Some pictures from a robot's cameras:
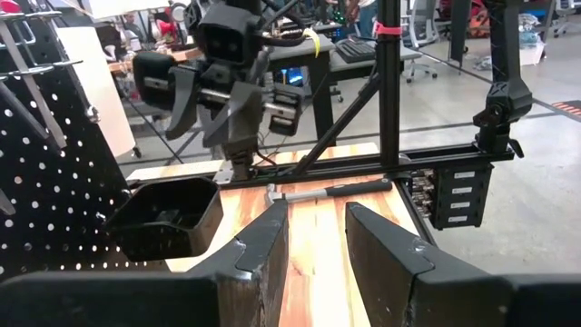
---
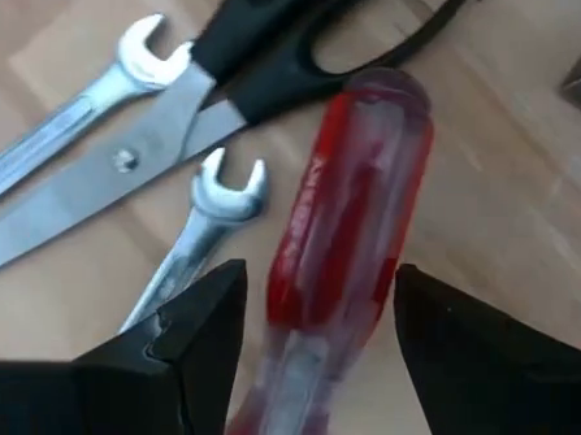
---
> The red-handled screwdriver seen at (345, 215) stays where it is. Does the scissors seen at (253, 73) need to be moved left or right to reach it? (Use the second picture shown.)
Right.
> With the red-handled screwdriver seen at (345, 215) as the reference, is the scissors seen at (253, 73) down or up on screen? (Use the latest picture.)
Up.
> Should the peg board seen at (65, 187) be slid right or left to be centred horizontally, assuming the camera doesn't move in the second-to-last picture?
Right.
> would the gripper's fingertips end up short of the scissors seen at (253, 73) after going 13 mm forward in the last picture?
Yes.
